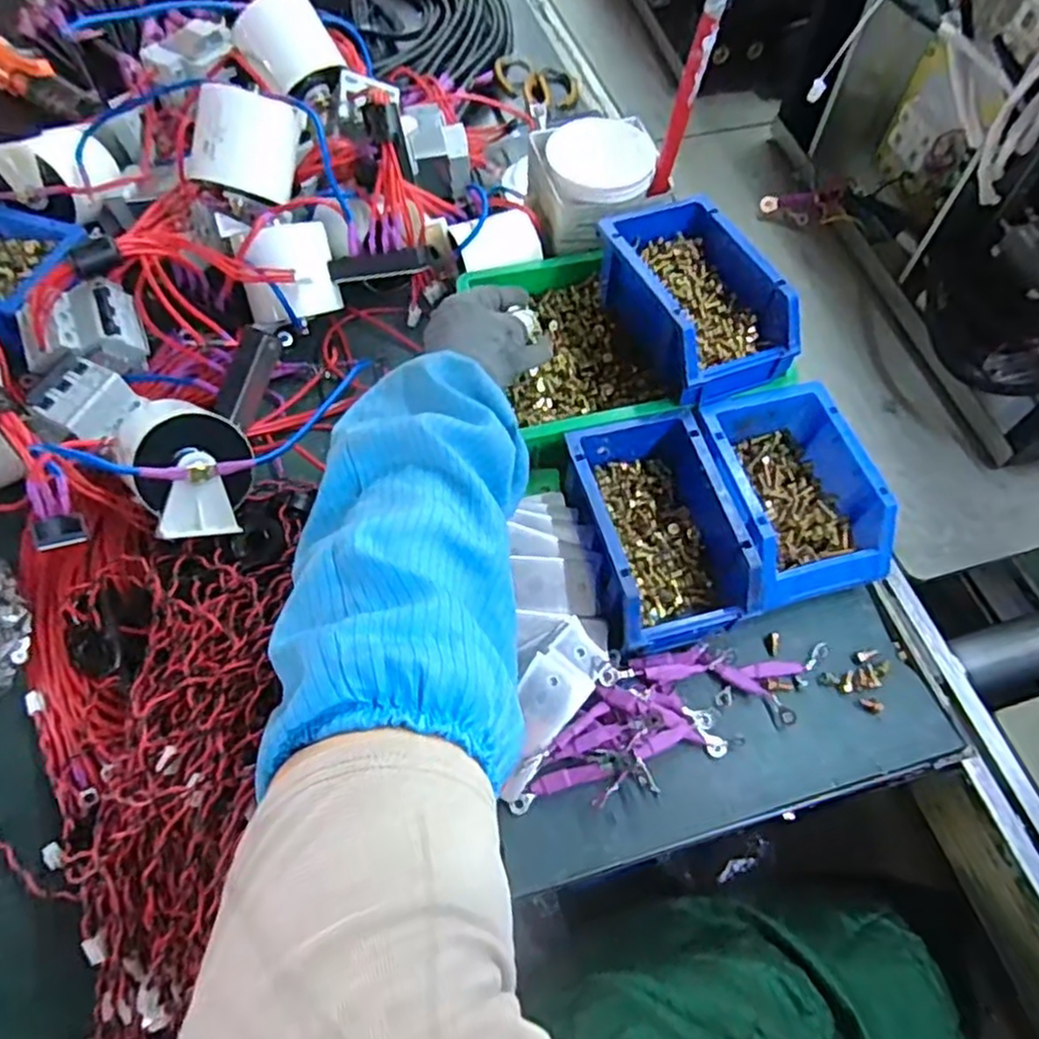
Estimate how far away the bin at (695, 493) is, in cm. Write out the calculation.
Endpoints: (628, 420), (697, 642)
True size ≈ 17.2 cm
Apparent size = √((697 − 628)² + (642 − 420)²) = 232 px
Focal length ≈ 700 px
Depth = focal length × true size / apparent size = 700 × 17.2 / 232 = 51.9 cm
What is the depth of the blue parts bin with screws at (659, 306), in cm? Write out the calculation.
Endpoints: (633, 210), (762, 386)
True size ≈ 17.4 cm
Apparent size = √((762 − 633)² + (386 − 210)²) = 218 px
Depth = focal length × true size / apparent size = 700 × 17.4 / 218 = 55.9 cm
